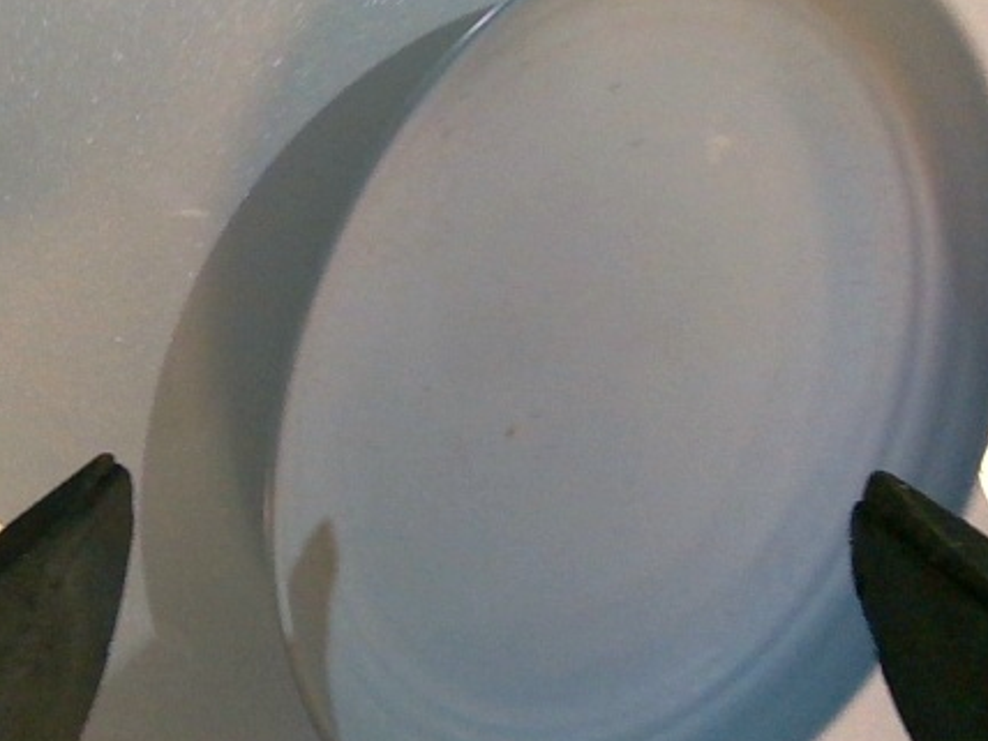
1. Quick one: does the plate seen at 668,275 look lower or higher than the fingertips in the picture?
Higher.
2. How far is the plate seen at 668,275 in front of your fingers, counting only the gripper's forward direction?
Approx. 10.2 centimetres.
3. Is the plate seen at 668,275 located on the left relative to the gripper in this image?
No.
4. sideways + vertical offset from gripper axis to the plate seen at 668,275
Right: 5.0 centimetres, down: 2.8 centimetres.
